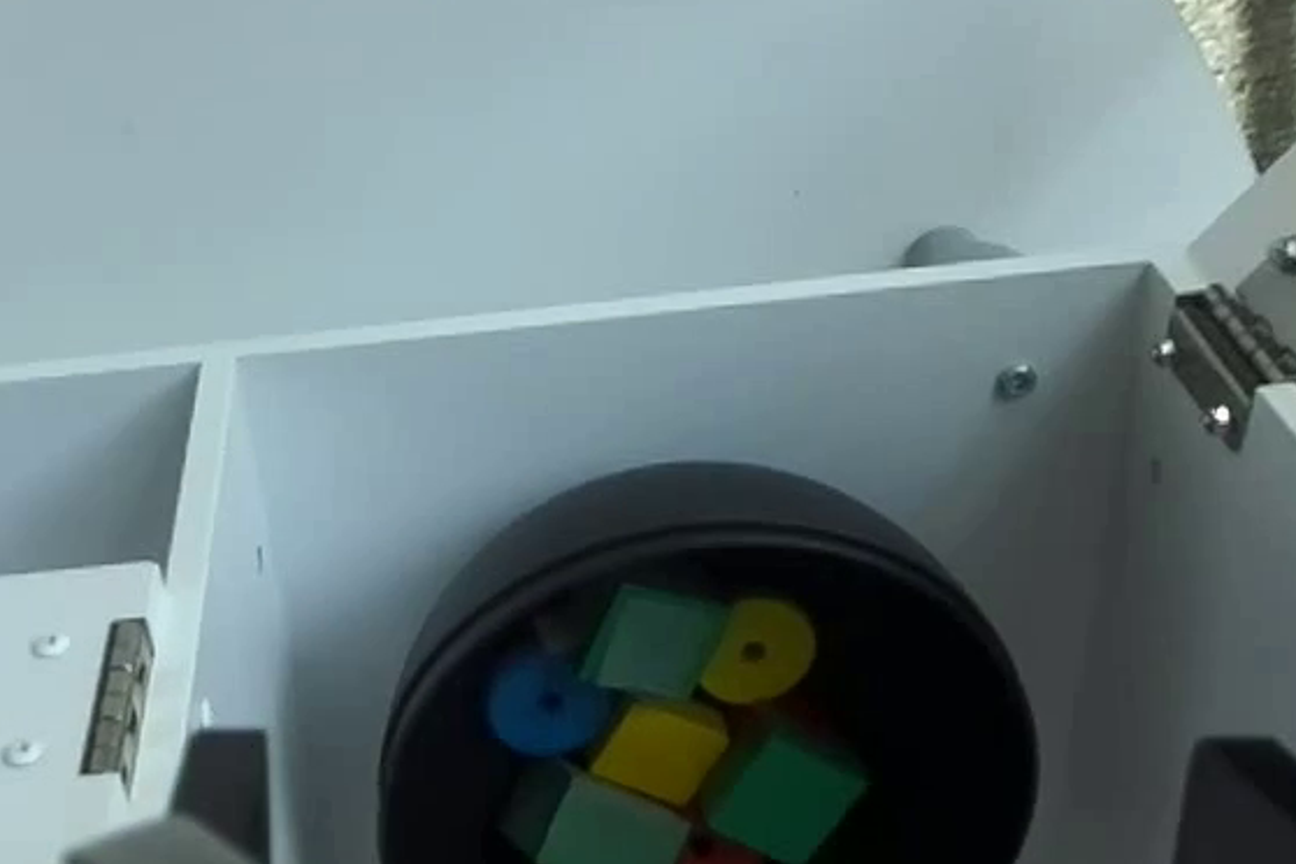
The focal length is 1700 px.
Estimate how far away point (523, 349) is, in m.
0.395
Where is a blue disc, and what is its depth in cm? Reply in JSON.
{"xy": [549, 700], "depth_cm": 39.2}
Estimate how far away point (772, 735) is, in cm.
38.9
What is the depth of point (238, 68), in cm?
45.9
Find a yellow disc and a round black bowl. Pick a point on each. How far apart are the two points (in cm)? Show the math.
Yellow disc: pixel (758, 653), depth ≈ 38.4 cm
Round black bowl: pixel (723, 495), depth ≈ 37.3 cm
Gap in the image plane ≈ 3.7 cm
Depth gap = 38.4 − 37.3 = 1.1 cm
Distance = √(gap in the image plane² + depth gap²) = √(3.7² + 1.1²) = 3.9 cm
